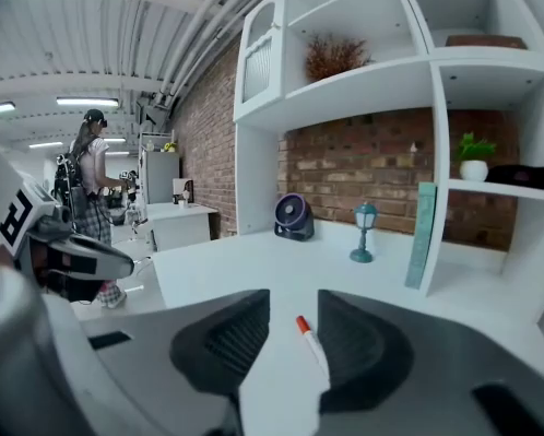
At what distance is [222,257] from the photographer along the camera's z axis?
540 millimetres

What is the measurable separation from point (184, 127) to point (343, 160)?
8.796ft

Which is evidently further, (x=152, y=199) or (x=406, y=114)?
(x=152, y=199)

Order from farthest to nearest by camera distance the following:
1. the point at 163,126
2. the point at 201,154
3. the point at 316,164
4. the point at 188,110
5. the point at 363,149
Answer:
the point at 163,126 > the point at 188,110 > the point at 201,154 > the point at 316,164 > the point at 363,149

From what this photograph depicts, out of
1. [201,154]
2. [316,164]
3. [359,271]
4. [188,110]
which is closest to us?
[359,271]

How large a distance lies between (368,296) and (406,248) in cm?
27.0

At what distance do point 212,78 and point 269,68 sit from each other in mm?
1607

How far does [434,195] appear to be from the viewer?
0.787 ft

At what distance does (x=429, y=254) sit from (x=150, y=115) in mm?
4369

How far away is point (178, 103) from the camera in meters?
2.632

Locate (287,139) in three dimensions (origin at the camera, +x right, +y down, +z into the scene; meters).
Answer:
(0.080, -0.431, 0.843)

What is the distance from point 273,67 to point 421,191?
0.575 meters

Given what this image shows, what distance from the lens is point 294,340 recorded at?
0.227 m

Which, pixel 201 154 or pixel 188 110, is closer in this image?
pixel 201 154

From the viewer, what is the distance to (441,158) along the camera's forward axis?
0.634ft

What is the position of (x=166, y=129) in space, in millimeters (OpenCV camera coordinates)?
(-2726, -2168, 3558)

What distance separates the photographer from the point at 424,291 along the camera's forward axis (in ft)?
0.795

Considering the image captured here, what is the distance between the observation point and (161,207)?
1832mm

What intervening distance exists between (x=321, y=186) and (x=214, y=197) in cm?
120.4

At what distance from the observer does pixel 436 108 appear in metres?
0.207

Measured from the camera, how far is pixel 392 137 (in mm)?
468

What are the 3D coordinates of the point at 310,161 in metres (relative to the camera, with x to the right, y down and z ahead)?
(0.186, -0.277, 0.757)
